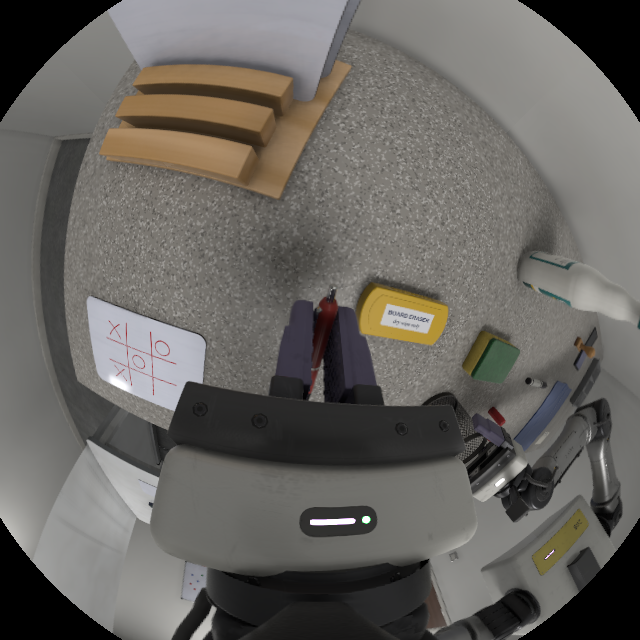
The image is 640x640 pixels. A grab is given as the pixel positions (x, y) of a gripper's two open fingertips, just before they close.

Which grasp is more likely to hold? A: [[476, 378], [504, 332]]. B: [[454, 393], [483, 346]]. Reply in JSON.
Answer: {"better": "A", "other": "finger_hits_object"}

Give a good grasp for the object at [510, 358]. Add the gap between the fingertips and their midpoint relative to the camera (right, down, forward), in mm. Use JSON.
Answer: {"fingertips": [[463, 375], [491, 326]], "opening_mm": 83, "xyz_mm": [229, 47, 271]}

